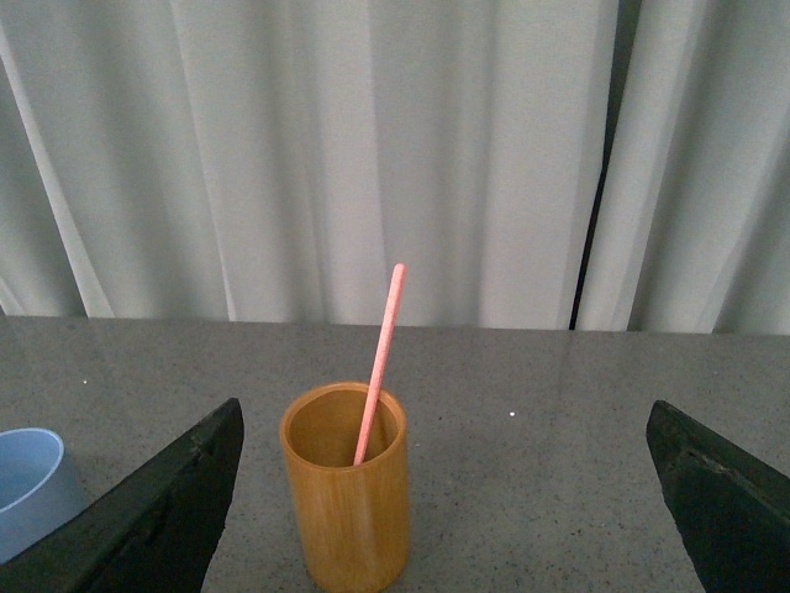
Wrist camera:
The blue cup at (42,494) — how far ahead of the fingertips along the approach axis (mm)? About 129 millimetres
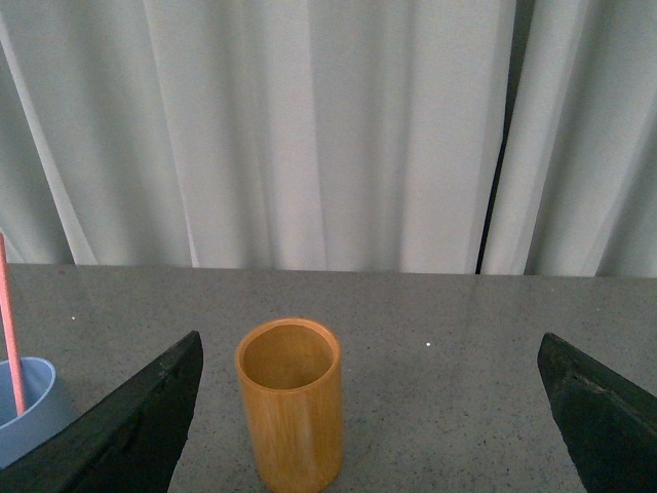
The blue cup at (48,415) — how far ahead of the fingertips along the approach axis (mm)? About 135 millimetres
